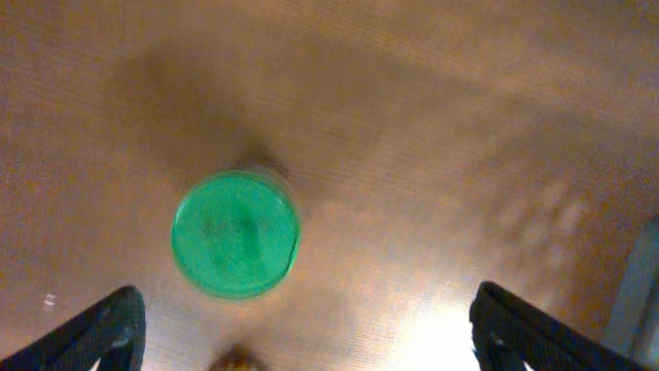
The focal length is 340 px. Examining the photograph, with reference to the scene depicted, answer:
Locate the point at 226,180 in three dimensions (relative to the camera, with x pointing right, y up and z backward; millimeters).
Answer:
(-52, 3, -167)

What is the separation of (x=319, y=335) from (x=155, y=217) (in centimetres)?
15.7

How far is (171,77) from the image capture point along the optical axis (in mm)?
238

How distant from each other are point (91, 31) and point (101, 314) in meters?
0.238

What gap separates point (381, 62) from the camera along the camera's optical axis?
0.247 m

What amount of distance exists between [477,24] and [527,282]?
0.693ft

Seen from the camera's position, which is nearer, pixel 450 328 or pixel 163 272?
pixel 163 272

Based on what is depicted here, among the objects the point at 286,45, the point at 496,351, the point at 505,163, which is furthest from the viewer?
the point at 505,163

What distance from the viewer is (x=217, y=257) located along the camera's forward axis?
6.76 inches

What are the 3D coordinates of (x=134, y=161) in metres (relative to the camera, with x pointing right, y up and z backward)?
(-0.143, 0.018, -0.243)

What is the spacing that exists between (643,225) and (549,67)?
15.7 centimetres

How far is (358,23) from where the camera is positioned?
242 mm

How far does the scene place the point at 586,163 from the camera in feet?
0.878

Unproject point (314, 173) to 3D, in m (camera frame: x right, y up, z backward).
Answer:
(-0.012, 0.010, -0.253)

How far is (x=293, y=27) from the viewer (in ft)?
0.786

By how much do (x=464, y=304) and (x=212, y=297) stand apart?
20.4 centimetres

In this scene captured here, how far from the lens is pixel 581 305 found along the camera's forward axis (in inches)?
11.15

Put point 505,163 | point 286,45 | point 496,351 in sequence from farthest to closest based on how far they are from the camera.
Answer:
point 505,163, point 286,45, point 496,351

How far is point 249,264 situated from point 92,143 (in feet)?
0.533

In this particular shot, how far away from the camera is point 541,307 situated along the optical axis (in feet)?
0.922

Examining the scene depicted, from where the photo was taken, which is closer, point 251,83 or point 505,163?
point 251,83

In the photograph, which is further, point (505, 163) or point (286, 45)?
point (505, 163)

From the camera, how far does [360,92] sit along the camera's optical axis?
9.78 inches
